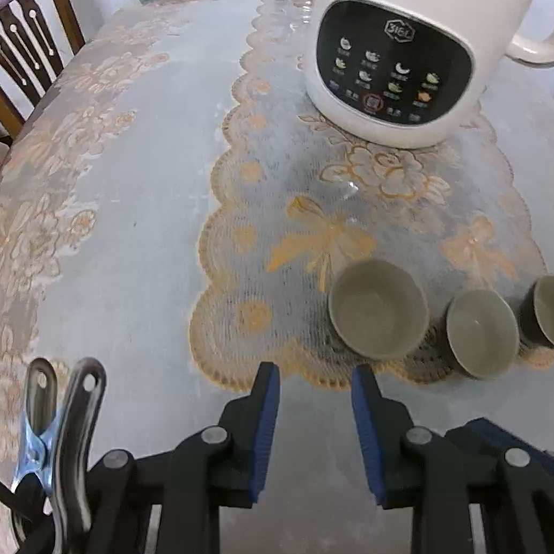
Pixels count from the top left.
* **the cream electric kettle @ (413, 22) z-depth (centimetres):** 14.6
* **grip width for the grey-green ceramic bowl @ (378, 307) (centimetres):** 5.5
